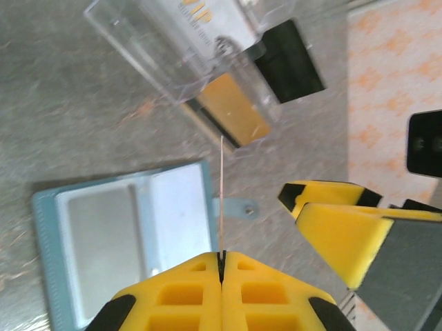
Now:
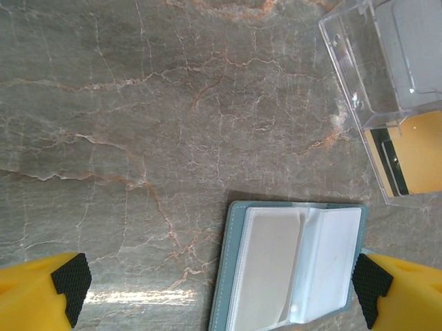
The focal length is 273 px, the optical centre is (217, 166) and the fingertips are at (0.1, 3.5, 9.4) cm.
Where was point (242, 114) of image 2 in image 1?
[18, 102]
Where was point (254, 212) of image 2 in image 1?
[66, 197]
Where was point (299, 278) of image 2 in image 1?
[148, 242]
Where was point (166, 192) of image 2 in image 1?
out of view
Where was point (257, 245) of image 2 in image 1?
[84, 226]
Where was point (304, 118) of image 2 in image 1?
[106, 94]
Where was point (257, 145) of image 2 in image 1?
[52, 130]
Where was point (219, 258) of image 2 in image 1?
[40, 253]
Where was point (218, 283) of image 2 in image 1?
[46, 278]
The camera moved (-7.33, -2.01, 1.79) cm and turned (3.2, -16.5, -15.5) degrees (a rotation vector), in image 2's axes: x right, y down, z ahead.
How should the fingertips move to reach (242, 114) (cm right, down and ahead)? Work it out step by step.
Match in image 1: (18, 102)
Lens distortion: small
With the camera's turn undone = (18, 102) rotated by (-3.2, 16.5, 15.5) degrees = (139, 92)
Parallax in x = 139 - 242 = -103 px
Pixels from centre = 139 - 217 = -78 px
Depth = (focal length × move right - pixels from centre × move ahead) / parallax = (273 × (-7.33) - (-78) × 1.79) / (-103) = (-2001.09 - (-139.62)) / (-103) = -1861.47 / (-103) = 18.1 cm
Right of the camera = (x - centre x) × depth / focal length = (242 - 217) × 18.1 / 273 = 1.7 cm
Down from the camera = (y - centre y) × depth / focal length = (114 - 166) × 18.1 / 273 = -3.4 cm
From the fingertips = (right, down, depth) - fingertips = (1.7, -3.4, 18.1) - (0.1, 3.5, 9.4) = (1.6, -6.9, 8.7) cm
Between the fingers? no
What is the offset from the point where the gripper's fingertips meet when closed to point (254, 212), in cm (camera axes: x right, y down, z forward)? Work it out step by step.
Match in image 1: (66, 197)
Lens distortion: small
With the camera's turn undone = (66, 197) rotated by (-3.2, 16.5, 15.5) degrees = (151, 181)
Parallax in x = 151 - 254 = -103 px
Pixels from centre = 151 - 217 = -66 px
Depth = (focal length × move right - pixels from centre × move ahead) / parallax = (273 × (-7.33) - (-66) × 1.79) / (-103) = (-2001.09 - (-118.14)) / (-103) = -1882.95 / (-103) = 18.3 cm
Right of the camera = (x - centre x) × depth / focal length = (254 - 217) × 18.3 / 273 = 2.5 cm
Down from the camera = (y - centre y) × depth / focal length = (212 - 166) × 18.3 / 273 = 3.1 cm
From the fingertips = (right, down, depth) - fingertips = (2.5, 3.1, 18.3) - (0.1, 3.5, 9.4) = (2.4, -0.4, 8.9) cm
Between the fingers? no
